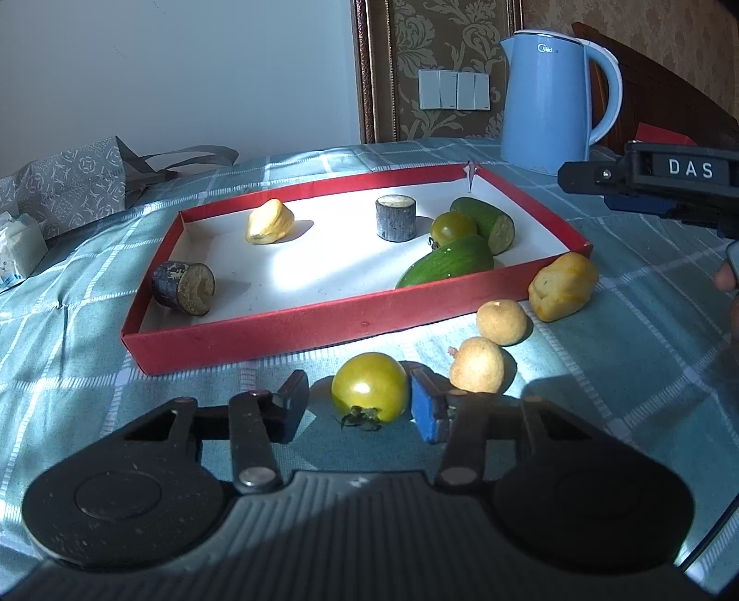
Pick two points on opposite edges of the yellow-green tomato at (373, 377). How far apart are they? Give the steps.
Real span ≈ 2.5 cm
Edge pixels: (367, 409), (379, 352)
Span in pixels = √((379 - 367)² + (409 - 352)²) = 58 px
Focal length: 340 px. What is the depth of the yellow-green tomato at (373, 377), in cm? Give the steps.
Depth = focal length · real span / span in pixels = 340 · 2.5 / 58 = 14.7 cm
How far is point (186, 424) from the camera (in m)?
0.077
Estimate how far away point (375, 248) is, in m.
0.278
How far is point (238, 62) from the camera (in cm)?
56.8
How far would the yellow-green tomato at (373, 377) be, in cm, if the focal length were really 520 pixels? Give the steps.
Depth = focal length · real span / span in pixels = 520 · 2.5 / 58 = 22.4 cm
